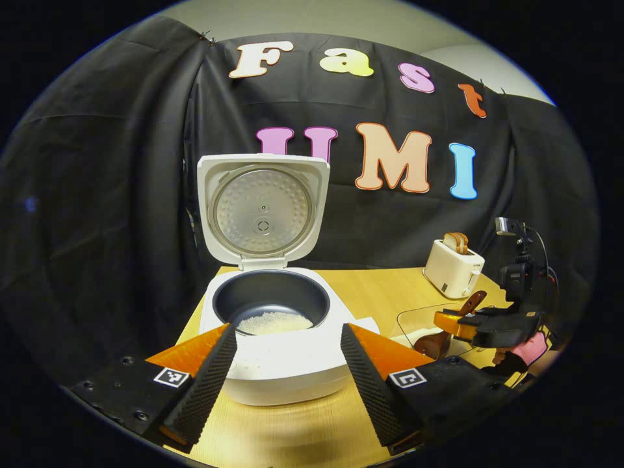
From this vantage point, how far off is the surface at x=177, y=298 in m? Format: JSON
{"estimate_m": 0.646}
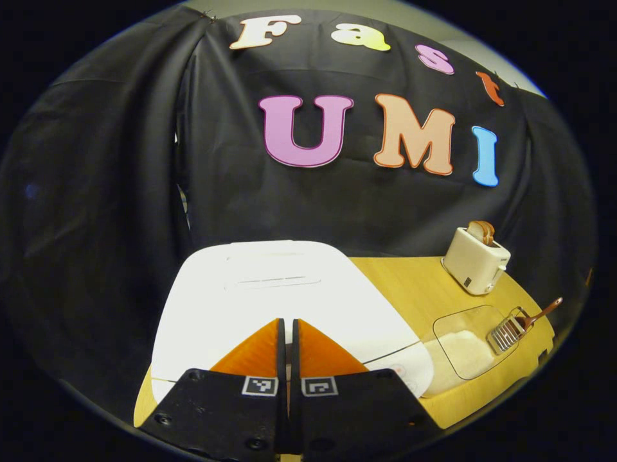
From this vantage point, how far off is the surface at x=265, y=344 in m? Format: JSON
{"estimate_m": 0.103}
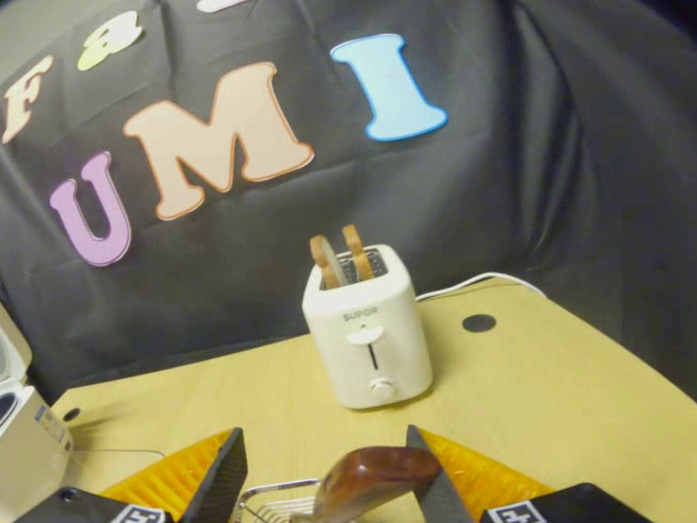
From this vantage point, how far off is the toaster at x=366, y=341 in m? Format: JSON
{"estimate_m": 0.325}
